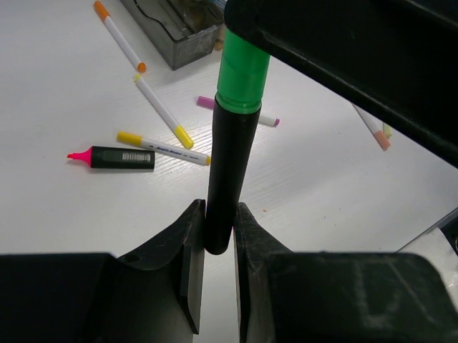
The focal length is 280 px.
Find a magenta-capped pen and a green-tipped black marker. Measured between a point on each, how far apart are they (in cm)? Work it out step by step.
Magenta-capped pen: at (205, 103), depth ≈ 39.5 cm
Green-tipped black marker: at (244, 67), depth ≈ 8.4 cm
Difference across the image ≈ 8.0 cm
Depth difference = 39.5 - 8.4 = 31.1 cm
Total distance = √(difference across the image² + depth difference²) = √(8.0² + 31.1²) = 32.1 cm
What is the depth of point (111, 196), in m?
0.333
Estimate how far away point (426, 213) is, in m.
0.448
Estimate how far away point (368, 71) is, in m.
0.069
